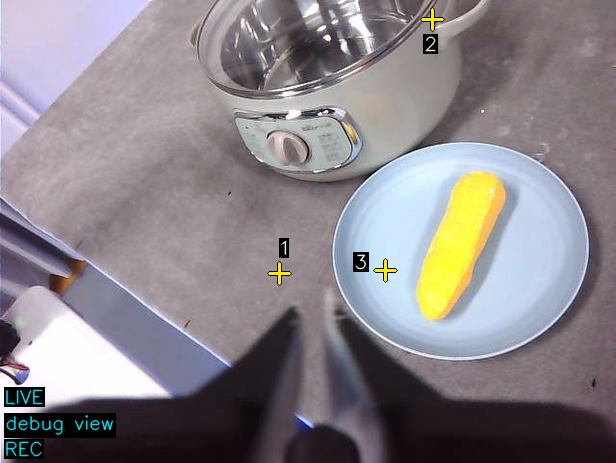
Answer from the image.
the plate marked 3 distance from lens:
39 cm
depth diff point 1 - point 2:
8 cm
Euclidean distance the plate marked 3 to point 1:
11 cm
